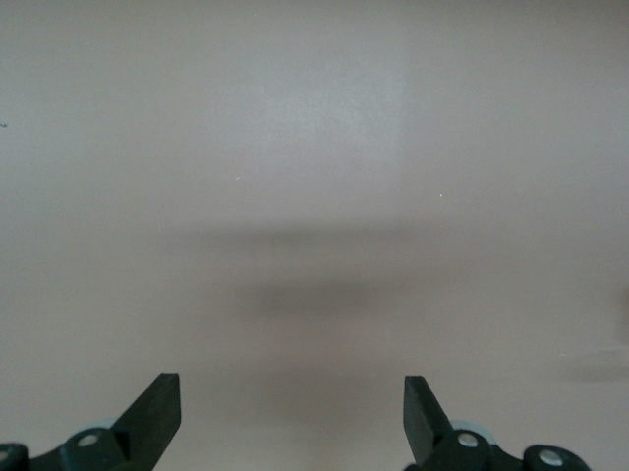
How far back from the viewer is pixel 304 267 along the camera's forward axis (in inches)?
21.34

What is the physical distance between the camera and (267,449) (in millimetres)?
607

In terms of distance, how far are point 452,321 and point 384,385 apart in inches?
5.59

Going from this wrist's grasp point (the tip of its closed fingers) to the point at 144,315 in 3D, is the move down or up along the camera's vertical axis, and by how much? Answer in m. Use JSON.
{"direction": "down", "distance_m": 0.050}

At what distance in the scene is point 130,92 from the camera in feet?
1.615

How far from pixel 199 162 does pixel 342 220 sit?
209 mm

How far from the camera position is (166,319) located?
561 mm

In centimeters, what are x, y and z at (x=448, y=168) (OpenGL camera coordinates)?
(17.6, 9.6, -51.1)

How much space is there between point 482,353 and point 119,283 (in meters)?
0.545

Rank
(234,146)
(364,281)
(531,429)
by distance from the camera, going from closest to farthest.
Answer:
(234,146) < (364,281) < (531,429)

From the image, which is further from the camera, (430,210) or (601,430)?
(601,430)

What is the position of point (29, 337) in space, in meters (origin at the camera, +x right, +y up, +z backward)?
(-0.433, -0.147, -0.568)

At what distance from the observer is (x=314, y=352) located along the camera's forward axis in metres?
0.570

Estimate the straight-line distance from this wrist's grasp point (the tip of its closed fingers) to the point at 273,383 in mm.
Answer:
450

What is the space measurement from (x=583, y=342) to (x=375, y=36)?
530 mm

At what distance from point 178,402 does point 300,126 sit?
0.408 m

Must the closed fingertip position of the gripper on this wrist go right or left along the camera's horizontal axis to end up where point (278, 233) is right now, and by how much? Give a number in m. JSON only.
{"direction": "left", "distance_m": 0.044}

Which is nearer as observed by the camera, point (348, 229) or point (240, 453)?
point (348, 229)

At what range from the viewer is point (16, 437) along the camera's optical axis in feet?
1.981

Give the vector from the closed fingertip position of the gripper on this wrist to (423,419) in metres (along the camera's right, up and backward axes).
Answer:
(0.044, 0.004, 0.043)

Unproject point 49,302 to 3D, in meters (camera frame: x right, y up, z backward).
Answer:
(-0.395, -0.093, -0.556)

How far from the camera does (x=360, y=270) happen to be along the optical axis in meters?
0.542

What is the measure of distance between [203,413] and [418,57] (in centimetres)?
60.1

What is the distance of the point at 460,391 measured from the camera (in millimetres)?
582

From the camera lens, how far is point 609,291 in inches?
21.52

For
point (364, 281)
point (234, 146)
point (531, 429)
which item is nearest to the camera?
point (234, 146)
